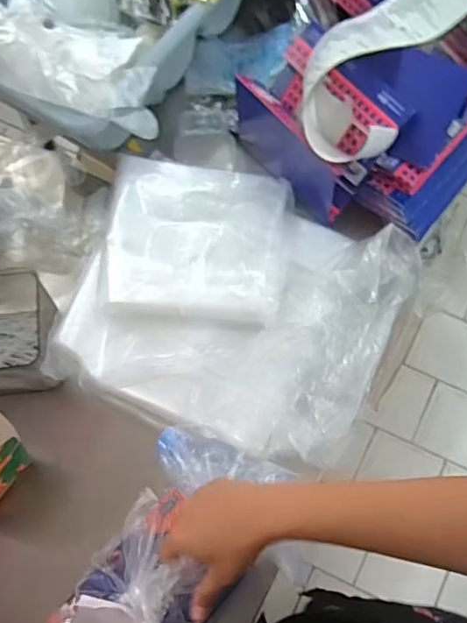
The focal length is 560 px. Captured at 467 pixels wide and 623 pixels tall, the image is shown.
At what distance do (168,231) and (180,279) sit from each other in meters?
0.06

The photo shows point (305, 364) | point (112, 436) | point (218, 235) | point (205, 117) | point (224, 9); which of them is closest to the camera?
point (305, 364)

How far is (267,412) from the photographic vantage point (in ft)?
1.94

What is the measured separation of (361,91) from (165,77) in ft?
0.82

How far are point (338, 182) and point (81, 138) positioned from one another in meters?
0.32

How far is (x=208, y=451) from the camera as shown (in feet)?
1.77

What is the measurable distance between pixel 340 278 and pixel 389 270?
0.341 feet

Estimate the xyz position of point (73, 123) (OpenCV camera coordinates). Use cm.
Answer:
(-18.5, -21.0, 71.7)

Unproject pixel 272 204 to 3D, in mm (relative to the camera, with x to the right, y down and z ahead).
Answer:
(50, -125, 722)

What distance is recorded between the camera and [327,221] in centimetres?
74.0

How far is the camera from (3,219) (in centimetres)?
68.4

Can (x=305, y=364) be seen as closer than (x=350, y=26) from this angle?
Yes

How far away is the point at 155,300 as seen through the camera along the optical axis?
26.18 inches

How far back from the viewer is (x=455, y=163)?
742 millimetres

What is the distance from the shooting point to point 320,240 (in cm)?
72.7

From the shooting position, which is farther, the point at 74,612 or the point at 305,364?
the point at 305,364

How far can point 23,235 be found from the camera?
727 millimetres

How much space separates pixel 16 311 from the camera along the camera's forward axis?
27.18 inches

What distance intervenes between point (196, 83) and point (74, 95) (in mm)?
205

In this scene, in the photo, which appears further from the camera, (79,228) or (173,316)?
(79,228)

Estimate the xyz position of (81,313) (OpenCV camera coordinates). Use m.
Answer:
(-0.169, 0.007, 0.648)

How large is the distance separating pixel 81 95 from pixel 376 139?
1.106ft

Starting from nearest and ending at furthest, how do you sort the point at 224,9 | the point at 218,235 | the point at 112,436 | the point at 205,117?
the point at 112,436
the point at 218,235
the point at 205,117
the point at 224,9
